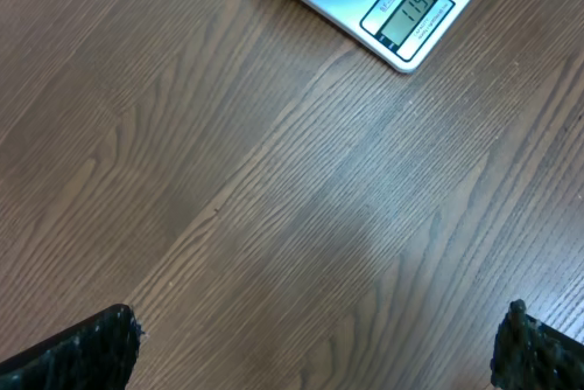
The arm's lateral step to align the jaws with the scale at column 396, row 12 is 6.8 centimeters right.
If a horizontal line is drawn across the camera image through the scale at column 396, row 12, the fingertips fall below it.
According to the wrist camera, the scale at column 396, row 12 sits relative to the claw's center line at 6.5 centimeters up.
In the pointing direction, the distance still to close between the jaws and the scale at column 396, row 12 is 29.2 centimeters.
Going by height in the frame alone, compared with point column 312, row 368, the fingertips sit higher.
